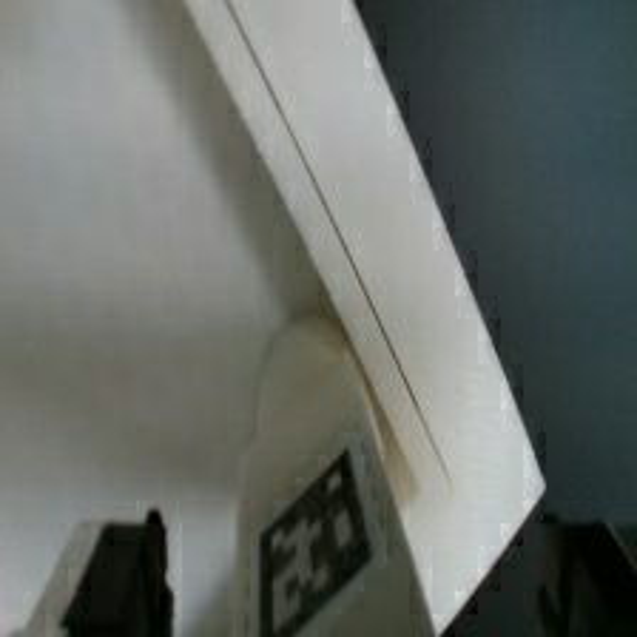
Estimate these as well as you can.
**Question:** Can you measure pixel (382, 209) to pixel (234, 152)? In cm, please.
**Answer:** It's about 4.3 cm.

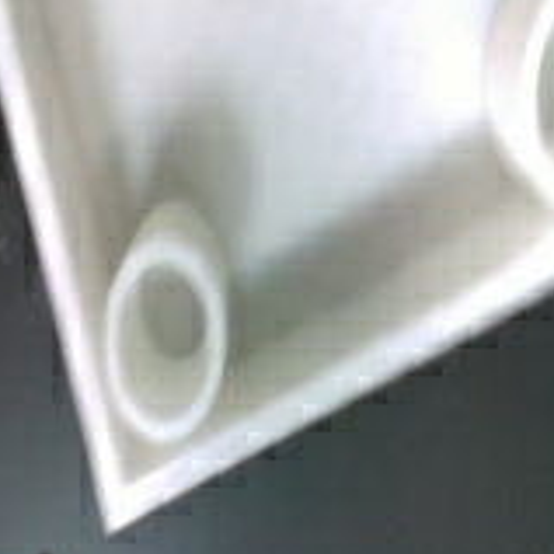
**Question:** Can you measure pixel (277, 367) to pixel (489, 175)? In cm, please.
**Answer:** It's about 7.3 cm.

